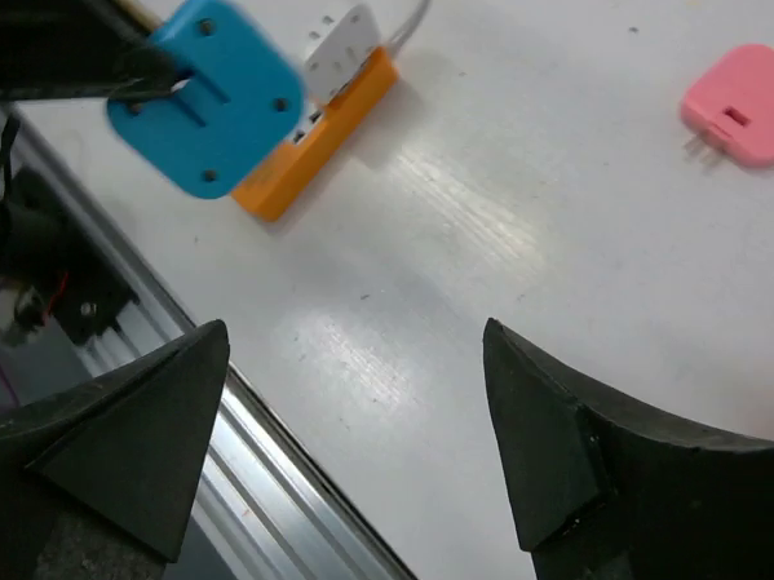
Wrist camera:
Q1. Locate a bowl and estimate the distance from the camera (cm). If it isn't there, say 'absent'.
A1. absent

Q2. Report the distance the white plug lies ahead of the fingertips along the gripper's heading. If it isn't there, say 'absent'.
A2. 24.3 cm

